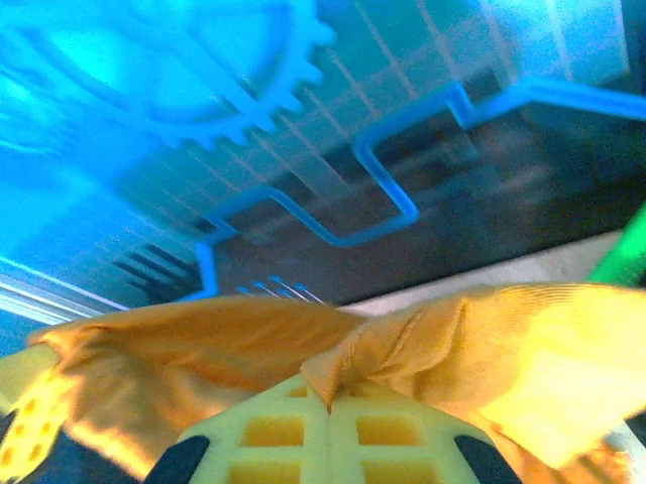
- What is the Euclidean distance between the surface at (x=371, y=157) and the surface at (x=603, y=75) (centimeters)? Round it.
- 21 centimeters
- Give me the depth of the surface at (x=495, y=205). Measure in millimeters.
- 453 millimeters
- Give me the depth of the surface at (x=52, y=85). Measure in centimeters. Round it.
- 36 centimeters
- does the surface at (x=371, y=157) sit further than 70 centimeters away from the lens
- no
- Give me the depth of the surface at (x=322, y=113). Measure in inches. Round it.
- 14 inches
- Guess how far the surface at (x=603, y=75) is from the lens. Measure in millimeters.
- 319 millimeters
